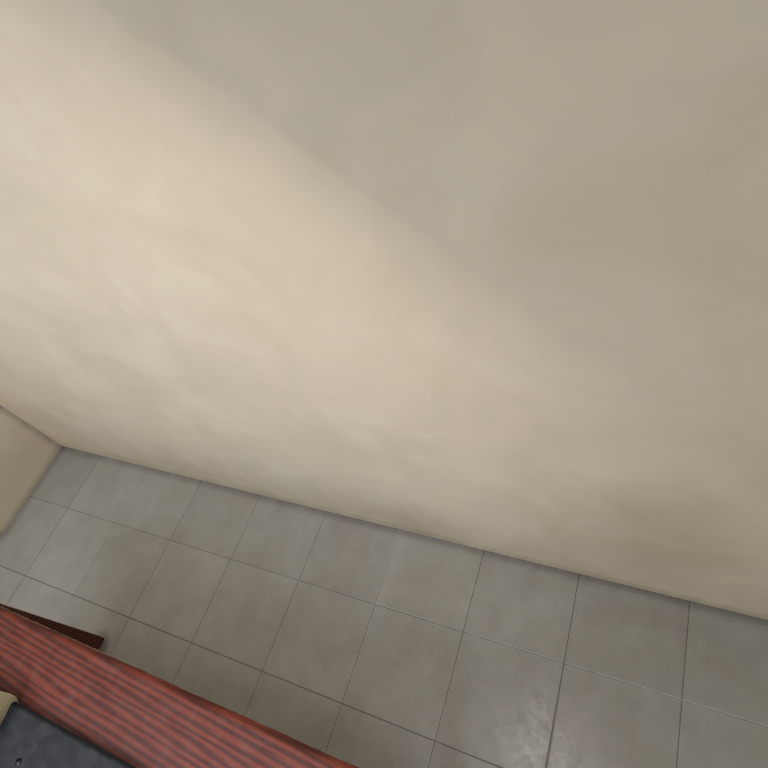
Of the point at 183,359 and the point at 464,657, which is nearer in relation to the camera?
the point at 183,359

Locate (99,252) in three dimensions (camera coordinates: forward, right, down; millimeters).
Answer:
(1474, -725, -335)

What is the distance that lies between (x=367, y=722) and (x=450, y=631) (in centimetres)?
47.2

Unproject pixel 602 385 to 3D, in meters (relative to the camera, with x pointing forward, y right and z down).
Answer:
(1.236, 0.467, 0.003)

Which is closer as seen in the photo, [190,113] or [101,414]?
[190,113]

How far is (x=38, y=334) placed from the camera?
6.963 feet

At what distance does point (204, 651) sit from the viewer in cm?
263.0

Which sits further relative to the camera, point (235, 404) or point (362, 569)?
point (362, 569)

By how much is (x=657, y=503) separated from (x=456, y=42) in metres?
1.341

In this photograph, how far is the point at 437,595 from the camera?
247.0 cm

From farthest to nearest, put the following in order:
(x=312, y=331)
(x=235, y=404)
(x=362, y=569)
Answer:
(x=362, y=569)
(x=235, y=404)
(x=312, y=331)

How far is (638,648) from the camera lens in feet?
7.051

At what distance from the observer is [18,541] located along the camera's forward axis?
3.326 m

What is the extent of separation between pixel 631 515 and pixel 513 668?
898 millimetres

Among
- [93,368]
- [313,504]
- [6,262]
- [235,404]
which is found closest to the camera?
[6,262]

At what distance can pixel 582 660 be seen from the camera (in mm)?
2180

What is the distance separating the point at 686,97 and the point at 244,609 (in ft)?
8.641

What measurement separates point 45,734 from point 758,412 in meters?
2.188

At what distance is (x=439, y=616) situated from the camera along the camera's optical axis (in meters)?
2.419

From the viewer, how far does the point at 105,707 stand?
1840mm

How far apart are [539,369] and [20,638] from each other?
6.773 feet

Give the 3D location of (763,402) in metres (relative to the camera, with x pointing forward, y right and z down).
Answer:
(1.110, 0.728, 0.036)

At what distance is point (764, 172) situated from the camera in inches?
29.16
